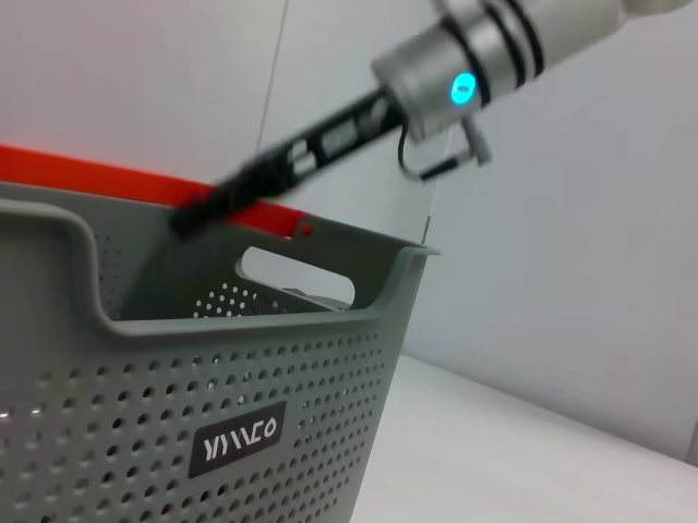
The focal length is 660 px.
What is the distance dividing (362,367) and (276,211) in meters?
0.184

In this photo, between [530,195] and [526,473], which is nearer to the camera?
[526,473]

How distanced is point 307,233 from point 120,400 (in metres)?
0.280

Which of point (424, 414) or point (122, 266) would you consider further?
point (424, 414)

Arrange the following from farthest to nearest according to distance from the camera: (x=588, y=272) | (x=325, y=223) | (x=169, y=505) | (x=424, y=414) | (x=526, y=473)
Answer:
(x=588, y=272) → (x=424, y=414) → (x=526, y=473) → (x=325, y=223) → (x=169, y=505)

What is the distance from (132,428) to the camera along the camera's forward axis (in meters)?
0.240

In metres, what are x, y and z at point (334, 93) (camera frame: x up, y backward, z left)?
(0.181, -0.695, 0.008)

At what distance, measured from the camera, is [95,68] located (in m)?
0.477

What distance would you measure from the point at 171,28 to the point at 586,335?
617 mm

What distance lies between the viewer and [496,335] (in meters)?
0.907

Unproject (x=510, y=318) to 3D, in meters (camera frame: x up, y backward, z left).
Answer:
(-0.071, -0.897, -0.227)

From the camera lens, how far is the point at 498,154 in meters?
0.897

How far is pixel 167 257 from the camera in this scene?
54.9cm

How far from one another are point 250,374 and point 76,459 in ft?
0.265

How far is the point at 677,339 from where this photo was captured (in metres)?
0.802

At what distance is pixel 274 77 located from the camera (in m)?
0.620

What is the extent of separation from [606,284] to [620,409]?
15.6cm

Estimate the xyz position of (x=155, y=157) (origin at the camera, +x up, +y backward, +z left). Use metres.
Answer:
(0.088, -0.537, 0.150)

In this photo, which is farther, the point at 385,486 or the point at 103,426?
the point at 385,486

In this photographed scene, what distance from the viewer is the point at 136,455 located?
24.5 cm

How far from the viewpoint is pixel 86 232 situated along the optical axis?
0.196 m

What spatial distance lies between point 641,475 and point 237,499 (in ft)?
1.786

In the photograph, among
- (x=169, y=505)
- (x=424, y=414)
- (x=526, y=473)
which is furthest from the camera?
(x=424, y=414)
